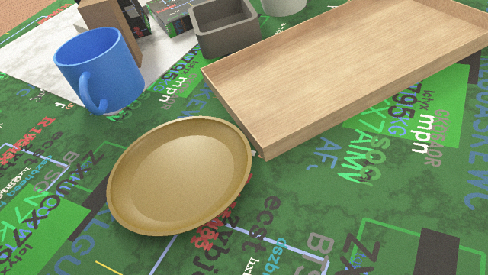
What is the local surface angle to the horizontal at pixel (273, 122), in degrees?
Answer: approximately 0 degrees
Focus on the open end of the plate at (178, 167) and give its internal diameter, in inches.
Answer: approximately 5.9 in
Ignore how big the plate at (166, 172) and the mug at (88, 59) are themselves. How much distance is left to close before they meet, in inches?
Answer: approximately 2.7 in
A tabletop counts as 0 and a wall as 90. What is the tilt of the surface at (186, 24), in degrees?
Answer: approximately 90 degrees
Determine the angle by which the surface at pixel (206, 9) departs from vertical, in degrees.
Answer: approximately 0 degrees
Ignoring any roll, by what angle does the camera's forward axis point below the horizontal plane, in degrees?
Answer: approximately 44 degrees
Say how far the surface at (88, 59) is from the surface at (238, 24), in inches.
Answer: approximately 9.0 in
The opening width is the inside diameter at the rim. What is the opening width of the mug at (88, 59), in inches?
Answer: approximately 3.4 in
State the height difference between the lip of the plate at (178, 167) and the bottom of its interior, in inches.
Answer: approximately 0.5 in
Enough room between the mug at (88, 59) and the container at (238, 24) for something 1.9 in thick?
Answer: yes
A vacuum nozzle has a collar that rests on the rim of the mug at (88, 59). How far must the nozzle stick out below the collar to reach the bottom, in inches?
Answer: approximately 3.1 in
